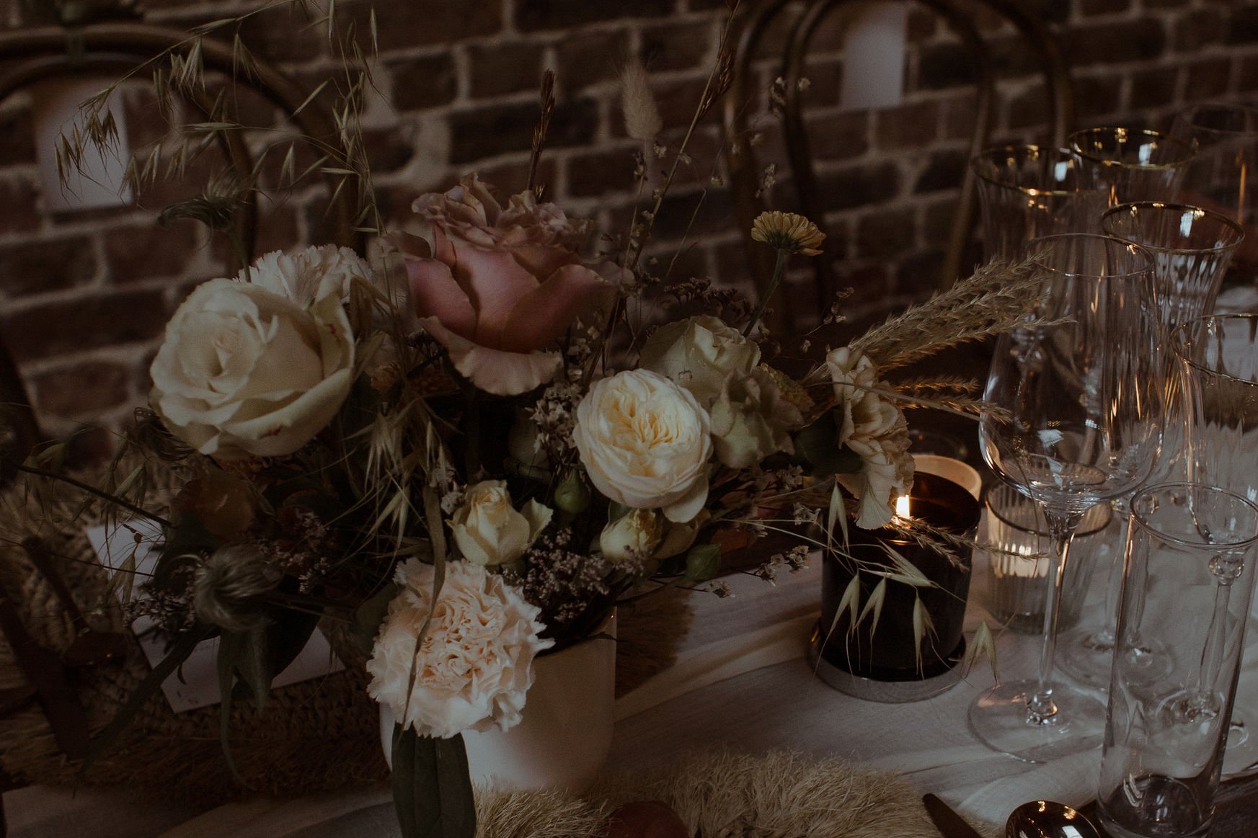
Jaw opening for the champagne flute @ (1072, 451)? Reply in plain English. Somewhere near 8.3 cm.
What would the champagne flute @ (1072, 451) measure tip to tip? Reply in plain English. Probably 25.4 cm.
